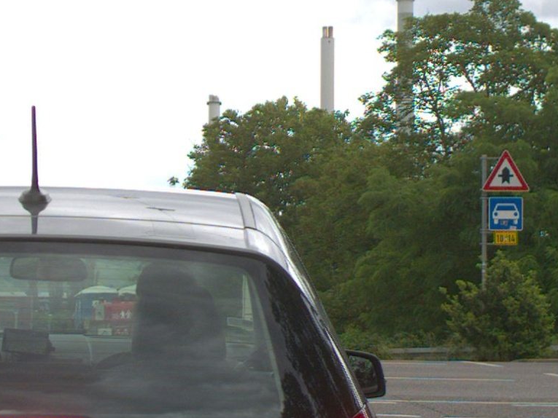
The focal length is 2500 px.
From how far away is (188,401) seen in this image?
18.3 feet

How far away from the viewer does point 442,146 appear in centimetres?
7367

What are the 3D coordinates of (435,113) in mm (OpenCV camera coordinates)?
(4694, -2849, 75581)

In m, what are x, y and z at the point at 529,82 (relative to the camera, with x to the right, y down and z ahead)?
(7.32, -3.67, 73.47)

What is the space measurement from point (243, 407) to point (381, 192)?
68680mm

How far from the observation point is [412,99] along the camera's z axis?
74377 mm

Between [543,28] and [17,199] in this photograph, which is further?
[543,28]

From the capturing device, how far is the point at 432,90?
75.5m

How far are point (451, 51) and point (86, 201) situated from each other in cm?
6761

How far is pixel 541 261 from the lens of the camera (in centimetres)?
5577

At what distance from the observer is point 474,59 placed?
7312cm

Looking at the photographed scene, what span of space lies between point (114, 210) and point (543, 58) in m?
67.7

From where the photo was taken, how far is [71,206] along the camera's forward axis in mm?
5922

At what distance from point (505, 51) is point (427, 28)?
268cm

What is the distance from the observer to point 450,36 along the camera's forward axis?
7582 cm

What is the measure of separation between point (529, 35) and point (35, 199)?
225 ft

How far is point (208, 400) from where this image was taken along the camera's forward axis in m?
5.49

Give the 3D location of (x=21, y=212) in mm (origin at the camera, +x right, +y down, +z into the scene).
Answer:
(-583, 7, 5645)

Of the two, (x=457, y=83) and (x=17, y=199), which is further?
(x=457, y=83)

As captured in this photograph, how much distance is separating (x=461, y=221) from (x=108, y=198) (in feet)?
183
